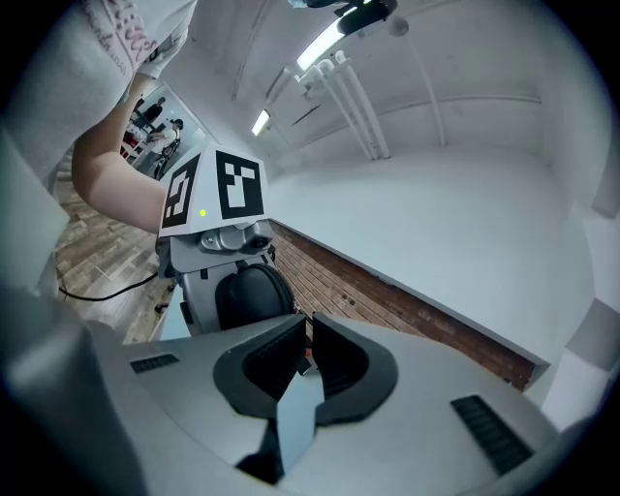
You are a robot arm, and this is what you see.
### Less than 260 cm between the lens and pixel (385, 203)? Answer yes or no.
Yes.

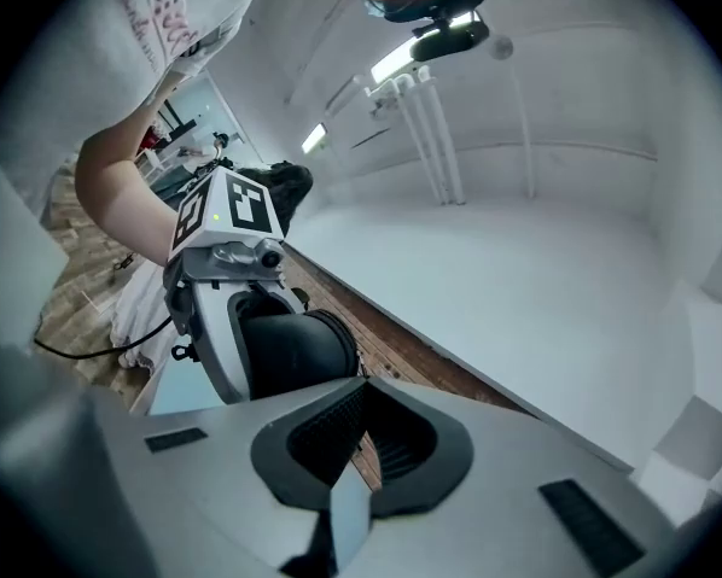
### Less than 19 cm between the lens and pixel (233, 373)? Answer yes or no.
Yes.

